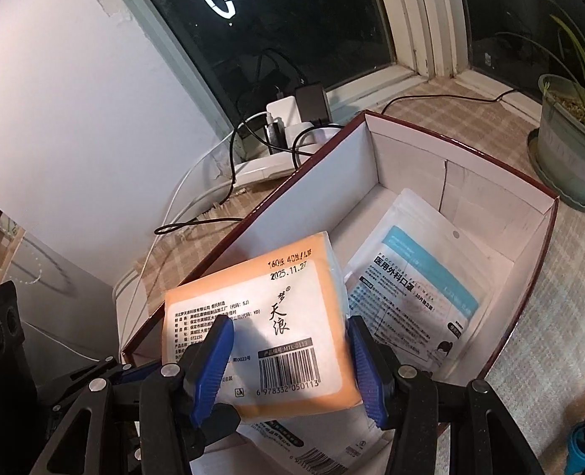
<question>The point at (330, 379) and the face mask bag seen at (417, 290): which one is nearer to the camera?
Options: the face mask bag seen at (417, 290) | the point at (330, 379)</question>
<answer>the point at (330, 379)</answer>
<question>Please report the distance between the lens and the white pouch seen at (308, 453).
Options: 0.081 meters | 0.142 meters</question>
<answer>0.142 meters</answer>
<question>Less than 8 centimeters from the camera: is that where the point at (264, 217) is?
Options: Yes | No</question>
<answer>No</answer>
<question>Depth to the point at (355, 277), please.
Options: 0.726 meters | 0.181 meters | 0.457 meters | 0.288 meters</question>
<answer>0.181 meters</answer>
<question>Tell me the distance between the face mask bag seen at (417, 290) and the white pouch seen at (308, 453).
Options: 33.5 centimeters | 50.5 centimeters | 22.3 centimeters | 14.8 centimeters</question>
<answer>14.8 centimeters</answer>
